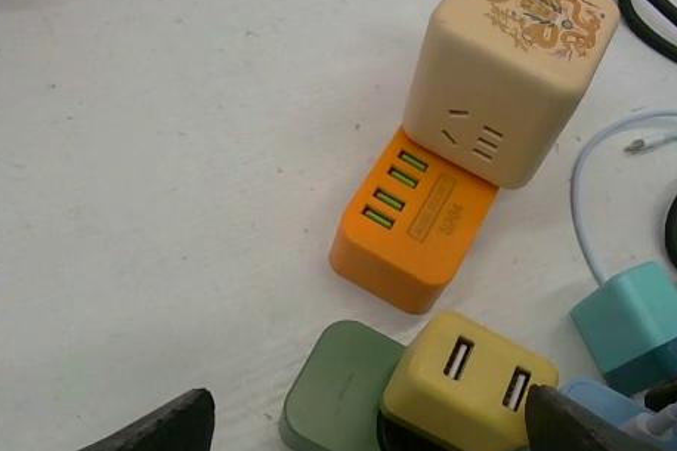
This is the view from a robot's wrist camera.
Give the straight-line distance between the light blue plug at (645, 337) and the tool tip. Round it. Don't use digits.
twelve centimetres
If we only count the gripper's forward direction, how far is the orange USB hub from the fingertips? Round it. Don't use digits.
nine centimetres
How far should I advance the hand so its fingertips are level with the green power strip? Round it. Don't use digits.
two centimetres
